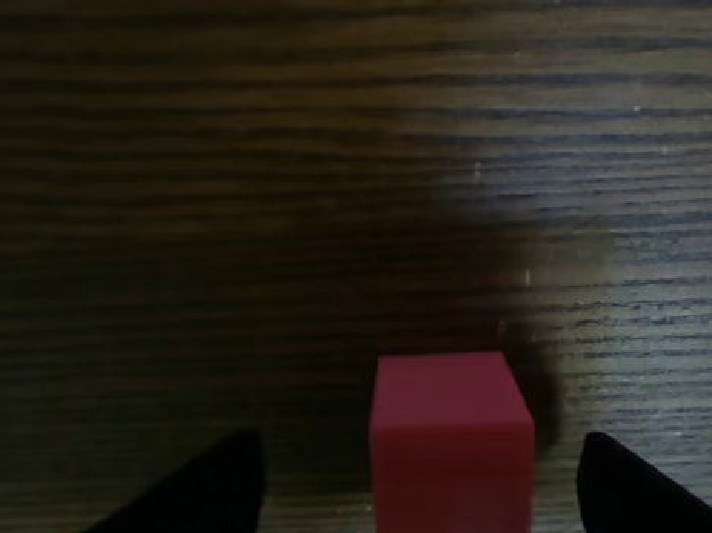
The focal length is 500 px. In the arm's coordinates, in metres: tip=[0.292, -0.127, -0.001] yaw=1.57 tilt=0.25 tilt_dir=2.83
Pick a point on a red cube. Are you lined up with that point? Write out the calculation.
Red cube: at (449, 446)
Spot straight below the gripper: (416, 462)
Error right in the picture ≈ 0.004 m
Error up in the picture ≈ 0.015 m
Picture right, in the arm's axes = (cos(yaw), sin(yaw)) = (cos(1.57), sin(1.57)) = (0.001, 1.000)
Picture up, in the arm's axes = (-sin(yaw), cos(yaw)) = (-1.000, 0.001)
Move = error right · picture right + error up · picture up = 0.004 · (0.001, 1.000) + 0.015 · (-1.000, 0.001) = (-0.015, 0.004) m
New position = tip + move = (0.292, -0.127) + (-0.015, 0.004) = (0.277, -0.123) m
Length of the move = √((-0.015)² + 0.004²) = 0.016 m
Lined up (within 0.02 m)? 0.016 < 0.02, so yes
